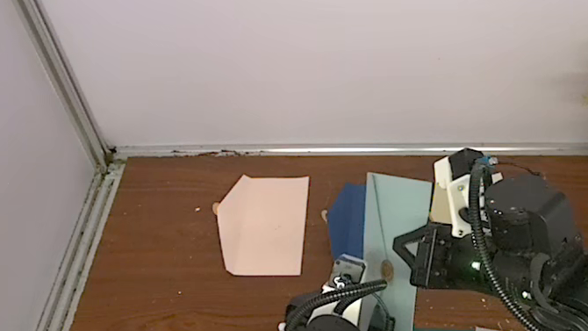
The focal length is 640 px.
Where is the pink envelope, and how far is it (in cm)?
(262, 220), 112.9 cm
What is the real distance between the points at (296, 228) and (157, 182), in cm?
30.4
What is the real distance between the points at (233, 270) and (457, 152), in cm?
53.5
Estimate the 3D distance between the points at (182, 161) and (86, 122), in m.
0.19
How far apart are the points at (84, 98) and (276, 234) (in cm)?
44.3
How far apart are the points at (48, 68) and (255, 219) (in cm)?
43.3
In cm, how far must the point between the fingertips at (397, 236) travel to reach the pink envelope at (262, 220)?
45.8
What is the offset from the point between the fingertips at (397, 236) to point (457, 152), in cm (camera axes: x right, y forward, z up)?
5.9, -6.4, 9.1
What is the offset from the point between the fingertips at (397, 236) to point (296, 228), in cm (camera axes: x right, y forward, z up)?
-16.0, 38.8, -0.4
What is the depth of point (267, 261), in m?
1.07
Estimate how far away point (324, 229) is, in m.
1.09
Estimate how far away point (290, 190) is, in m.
1.17
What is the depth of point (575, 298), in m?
0.52
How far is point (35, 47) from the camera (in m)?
1.04
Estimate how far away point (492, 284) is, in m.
0.55
